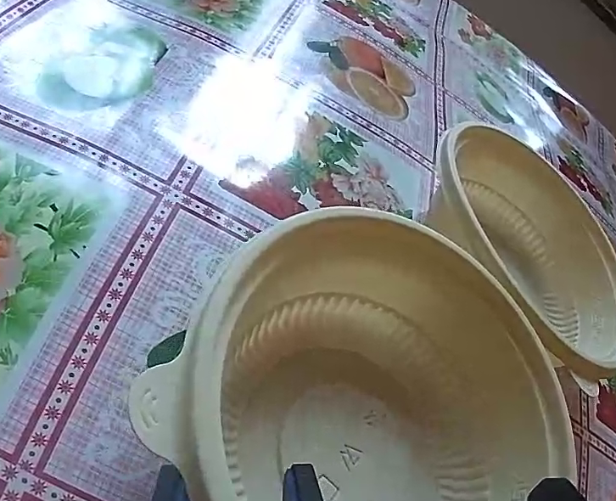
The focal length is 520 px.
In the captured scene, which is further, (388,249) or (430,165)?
(430,165)

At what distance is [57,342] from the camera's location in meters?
0.148

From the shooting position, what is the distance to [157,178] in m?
0.203

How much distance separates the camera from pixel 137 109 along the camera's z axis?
22.1cm

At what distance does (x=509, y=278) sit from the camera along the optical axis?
0.189 m

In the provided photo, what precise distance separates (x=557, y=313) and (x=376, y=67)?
0.201 meters

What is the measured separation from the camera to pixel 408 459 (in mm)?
172

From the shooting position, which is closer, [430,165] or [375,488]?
[375,488]

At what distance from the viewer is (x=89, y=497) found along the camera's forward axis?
12.6 centimetres

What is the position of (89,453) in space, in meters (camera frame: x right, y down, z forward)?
(-0.063, 0.057, 0.134)

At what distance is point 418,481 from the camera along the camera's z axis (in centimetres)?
16.9

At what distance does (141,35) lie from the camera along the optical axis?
0.837 feet

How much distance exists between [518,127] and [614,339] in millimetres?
247

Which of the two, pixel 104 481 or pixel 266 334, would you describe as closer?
pixel 104 481

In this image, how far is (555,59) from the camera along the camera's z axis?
1.137 m

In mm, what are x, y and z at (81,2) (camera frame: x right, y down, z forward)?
(-118, -144, 250)

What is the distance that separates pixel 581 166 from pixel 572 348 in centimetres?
36.1

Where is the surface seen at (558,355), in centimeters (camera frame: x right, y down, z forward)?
(10.3, 3.8, 19.4)

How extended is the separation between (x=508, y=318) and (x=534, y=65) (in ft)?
1.714

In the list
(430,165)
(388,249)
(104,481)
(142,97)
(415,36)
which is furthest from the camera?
(415,36)

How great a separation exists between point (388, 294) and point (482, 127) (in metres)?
0.135

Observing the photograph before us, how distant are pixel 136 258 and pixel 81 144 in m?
0.058

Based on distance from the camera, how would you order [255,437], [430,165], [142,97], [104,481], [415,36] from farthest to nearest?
1. [415,36]
2. [430,165]
3. [142,97]
4. [255,437]
5. [104,481]
